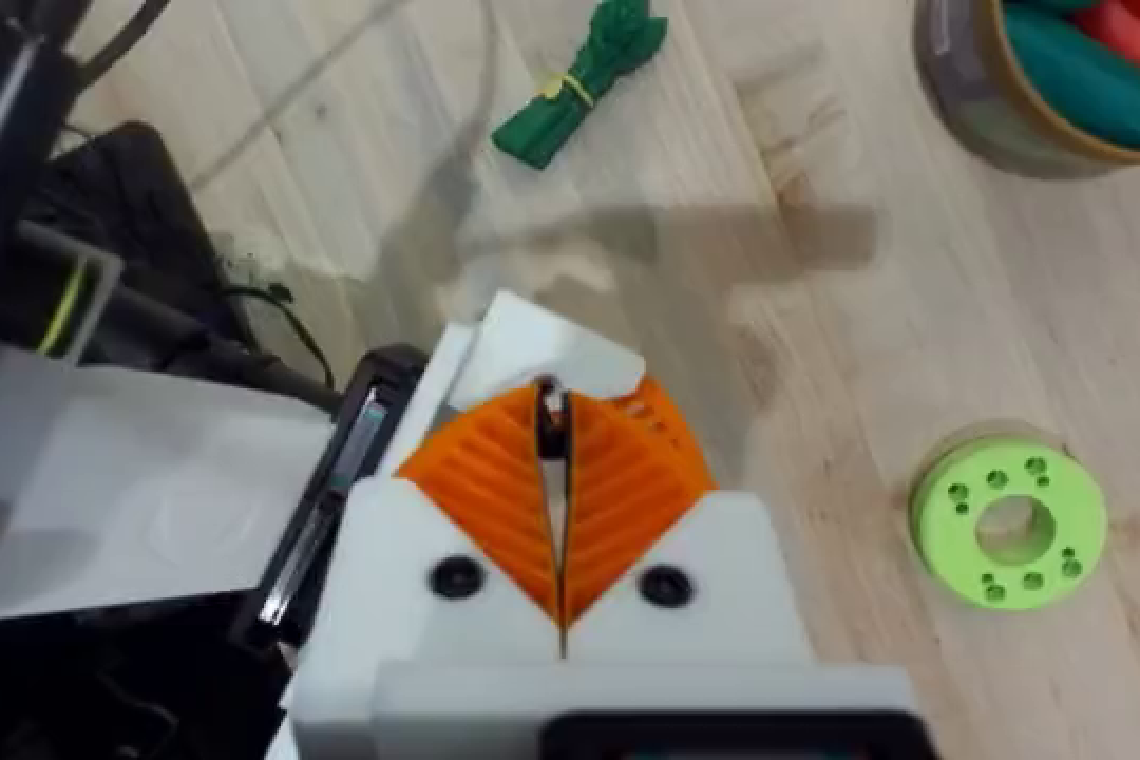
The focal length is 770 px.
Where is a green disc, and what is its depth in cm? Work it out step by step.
Pixel: (1020, 573)
Edges: (913, 523), (1105, 523)
Apparent span = 1105 − 913 = 192 px
Physical span ≈ 9.1 cm
Distance = focal length × physical span / apparent span = 770 × 9.1 / 192 = 36.5 cm
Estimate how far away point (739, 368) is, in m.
0.41
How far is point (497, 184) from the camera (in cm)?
40.4
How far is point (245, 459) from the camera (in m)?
0.21
